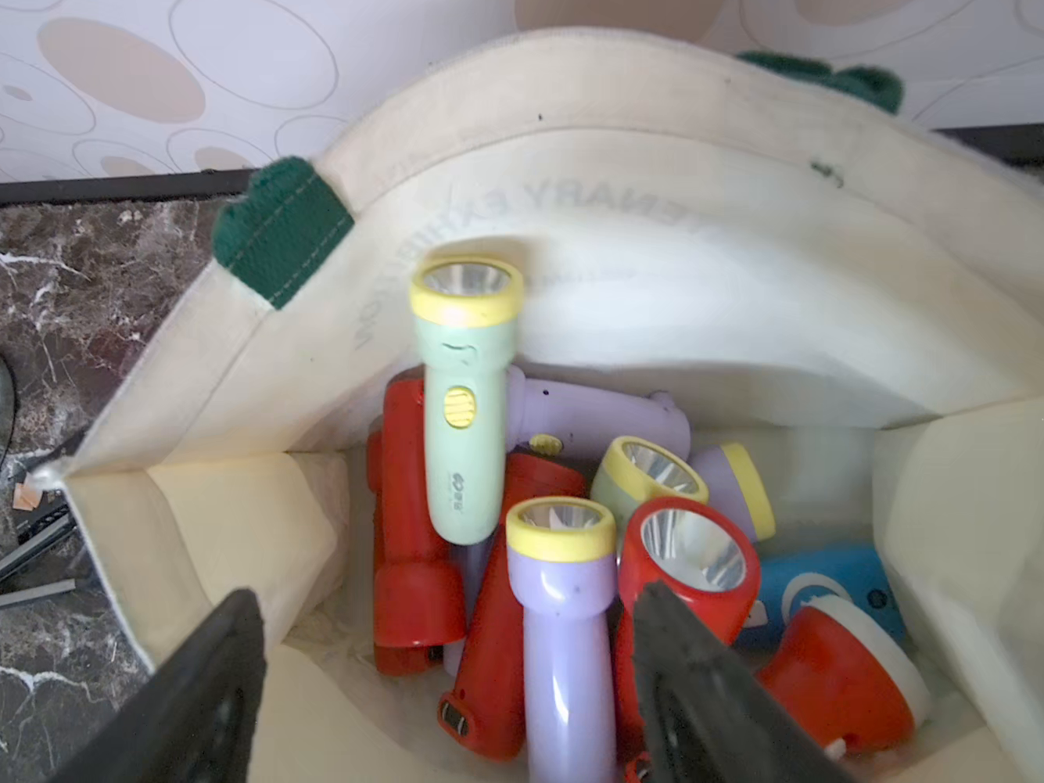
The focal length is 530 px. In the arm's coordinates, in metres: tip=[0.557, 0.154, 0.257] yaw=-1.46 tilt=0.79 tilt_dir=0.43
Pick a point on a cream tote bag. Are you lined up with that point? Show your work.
Cream tote bag: pixel (673, 258)
Spot straight below the gripper: (542, 540)
Error right in the picture ≈ 0.056 m
Error up in the picture ≈ 0.096 m
Picture right, in the arm's axes = (cos(yaw), sin(yaw)) = (cos(-1.46), sin(-1.46)) = (0.111, -0.994)
Picture up, in the arm's axes = (-sin(yaw), cos(yaw)) = (0.994, 0.111)
Move = error right * picture right + error up * picture up = 0.056 * (0.111, -0.994) + 0.096 * (0.994, 0.111) = (0.102, -0.045) m
Goal = tip + move = (0.557, 0.154) + (0.102, -0.045) = (0.659, 0.109) m
Length of the move = sqrt(0.102^2 + (-0.045)^2) = 0.111 m
Lined up (within 0.02 m)? 0.111 >= 0.02, so no
